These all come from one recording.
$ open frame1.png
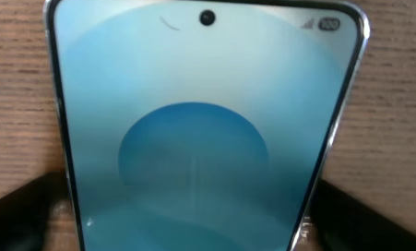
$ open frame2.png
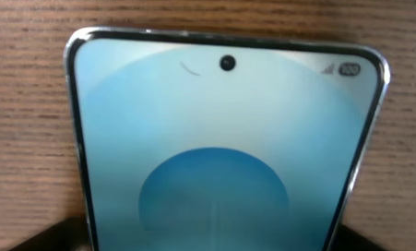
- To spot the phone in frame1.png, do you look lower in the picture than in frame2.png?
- No
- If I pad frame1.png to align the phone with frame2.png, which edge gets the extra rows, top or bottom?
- Top
